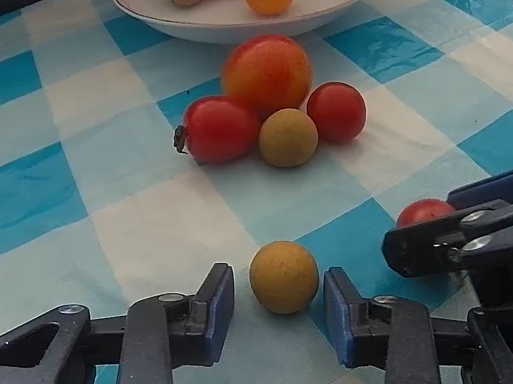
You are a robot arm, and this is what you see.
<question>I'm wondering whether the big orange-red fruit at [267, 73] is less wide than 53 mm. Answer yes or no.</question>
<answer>yes</answer>
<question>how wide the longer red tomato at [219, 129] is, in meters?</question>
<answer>approx. 0.035 m</answer>
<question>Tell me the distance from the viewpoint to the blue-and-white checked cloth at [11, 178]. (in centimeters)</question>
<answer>approx. 20.4 cm</answer>
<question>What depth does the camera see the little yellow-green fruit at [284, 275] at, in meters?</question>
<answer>approx. 0.153 m</answer>
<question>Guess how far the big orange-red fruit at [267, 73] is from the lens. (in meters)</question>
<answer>approx. 0.209 m</answer>
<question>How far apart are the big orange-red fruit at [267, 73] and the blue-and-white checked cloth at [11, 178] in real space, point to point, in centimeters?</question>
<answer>approx. 14.0 cm</answer>
